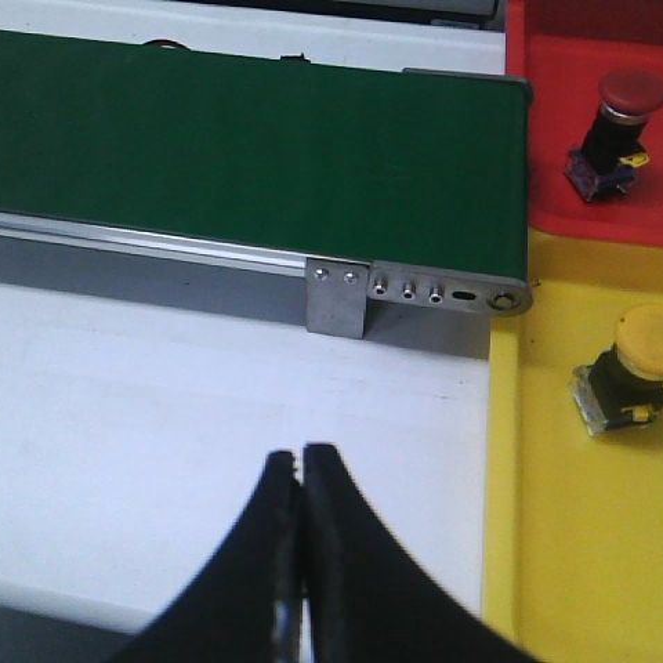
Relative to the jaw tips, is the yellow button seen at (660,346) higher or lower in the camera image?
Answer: In the camera image, the yellow button seen at (660,346) appears higher than the jaw tips.
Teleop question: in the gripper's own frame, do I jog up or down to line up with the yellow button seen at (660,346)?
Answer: It's down.
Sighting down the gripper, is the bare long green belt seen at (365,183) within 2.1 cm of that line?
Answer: no
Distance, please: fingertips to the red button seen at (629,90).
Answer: About 37.4 cm straight-line.
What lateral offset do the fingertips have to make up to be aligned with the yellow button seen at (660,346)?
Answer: Best guess: 15.8 cm right.
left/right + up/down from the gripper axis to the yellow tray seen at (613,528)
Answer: You'd move 15.1 cm right and 14.4 cm down.
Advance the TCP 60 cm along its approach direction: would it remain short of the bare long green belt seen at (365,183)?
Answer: no
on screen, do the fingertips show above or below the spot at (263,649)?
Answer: In the image, the fingertips are above the spot at (263,649).
